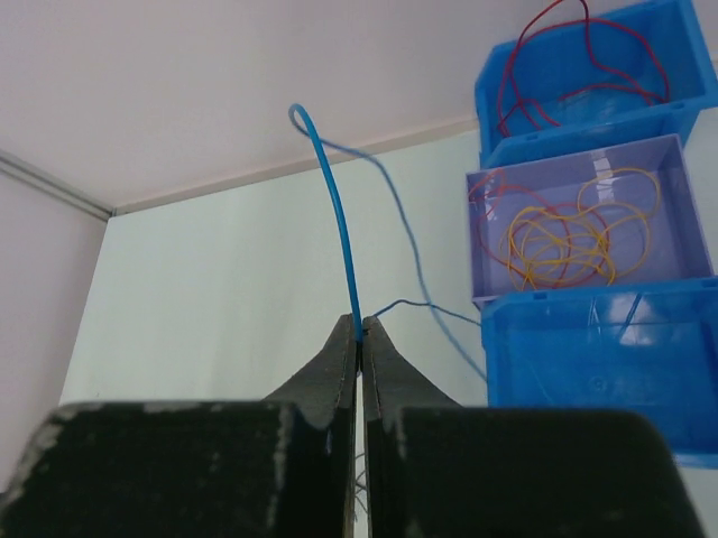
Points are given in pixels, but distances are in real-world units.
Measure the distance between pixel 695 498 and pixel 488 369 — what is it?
216 millimetres

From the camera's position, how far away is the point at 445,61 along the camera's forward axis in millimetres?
567

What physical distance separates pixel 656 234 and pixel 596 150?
0.12 metres

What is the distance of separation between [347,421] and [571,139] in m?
0.50

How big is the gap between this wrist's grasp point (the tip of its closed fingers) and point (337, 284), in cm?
50.4

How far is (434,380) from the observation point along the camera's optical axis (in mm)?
545

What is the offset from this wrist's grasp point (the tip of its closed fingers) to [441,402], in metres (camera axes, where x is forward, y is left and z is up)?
(-0.073, -0.015, -0.006)

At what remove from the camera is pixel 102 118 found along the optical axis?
697 millimetres

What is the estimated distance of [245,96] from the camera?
639 mm

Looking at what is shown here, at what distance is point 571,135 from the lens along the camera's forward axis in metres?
0.47

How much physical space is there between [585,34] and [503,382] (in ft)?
1.36

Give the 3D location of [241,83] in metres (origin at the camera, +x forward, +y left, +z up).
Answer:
(0.616, 0.173, 0.267)

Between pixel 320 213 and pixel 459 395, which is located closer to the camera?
pixel 459 395

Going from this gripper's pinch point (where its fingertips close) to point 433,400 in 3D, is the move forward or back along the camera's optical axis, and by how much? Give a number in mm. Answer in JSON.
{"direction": "back", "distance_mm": 73}

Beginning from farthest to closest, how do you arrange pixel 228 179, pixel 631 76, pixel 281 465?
pixel 228 179, pixel 631 76, pixel 281 465

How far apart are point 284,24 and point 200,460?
1.940 feet

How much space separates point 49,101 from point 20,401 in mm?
541

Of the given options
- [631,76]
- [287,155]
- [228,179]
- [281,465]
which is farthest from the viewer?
[228,179]

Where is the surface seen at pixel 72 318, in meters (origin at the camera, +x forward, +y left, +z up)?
(0.902, 0.606, -0.097)

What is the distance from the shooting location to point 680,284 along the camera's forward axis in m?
0.38

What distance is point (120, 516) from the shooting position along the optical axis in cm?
2.9

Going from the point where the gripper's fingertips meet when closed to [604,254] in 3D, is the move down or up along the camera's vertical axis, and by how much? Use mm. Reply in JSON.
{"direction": "up", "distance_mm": 37}

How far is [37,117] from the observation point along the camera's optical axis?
0.70 meters

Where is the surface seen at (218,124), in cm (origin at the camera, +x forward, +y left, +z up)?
(70.0, 23.4, 23.6)

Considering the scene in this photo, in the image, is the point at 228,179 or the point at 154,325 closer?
the point at 154,325

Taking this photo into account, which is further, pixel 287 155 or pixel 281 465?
pixel 287 155

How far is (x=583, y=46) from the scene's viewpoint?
52.3 cm
